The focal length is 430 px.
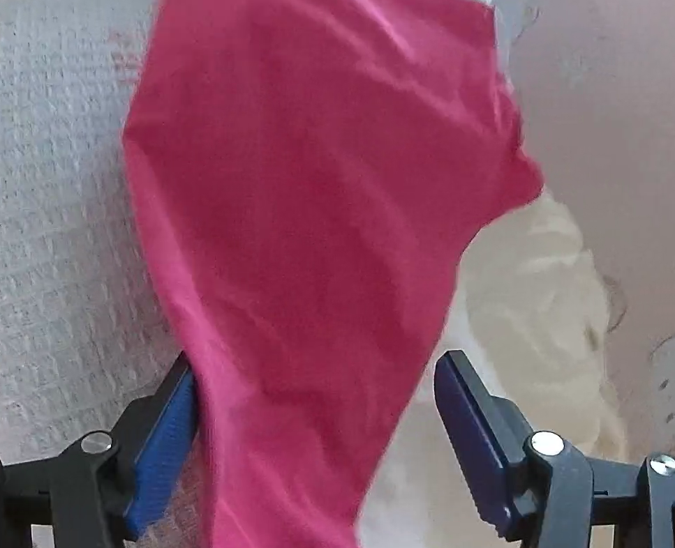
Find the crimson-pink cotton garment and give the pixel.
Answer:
(319, 190)

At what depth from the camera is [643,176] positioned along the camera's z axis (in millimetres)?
416

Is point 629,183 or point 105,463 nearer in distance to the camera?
point 105,463

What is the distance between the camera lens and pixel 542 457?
0.073 metres

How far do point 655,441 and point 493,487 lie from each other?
489 mm

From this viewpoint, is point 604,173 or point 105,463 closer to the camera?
point 105,463

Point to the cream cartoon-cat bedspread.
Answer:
(47, 190)

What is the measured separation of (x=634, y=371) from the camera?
1.324ft

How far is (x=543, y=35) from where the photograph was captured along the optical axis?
0.451 m

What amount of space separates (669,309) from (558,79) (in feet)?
1.045

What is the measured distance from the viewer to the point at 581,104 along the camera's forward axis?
0.444 m

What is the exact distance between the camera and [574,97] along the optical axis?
447 mm

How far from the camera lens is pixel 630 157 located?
1.386 feet

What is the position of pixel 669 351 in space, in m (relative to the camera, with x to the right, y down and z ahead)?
(0.397, 0.104, 0.395)

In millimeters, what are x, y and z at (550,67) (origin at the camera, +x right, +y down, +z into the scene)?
(276, -257, 454)

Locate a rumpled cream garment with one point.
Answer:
[534, 288]

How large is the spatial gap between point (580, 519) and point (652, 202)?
1.667 feet

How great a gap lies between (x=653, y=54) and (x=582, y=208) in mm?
242

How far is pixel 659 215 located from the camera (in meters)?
0.409
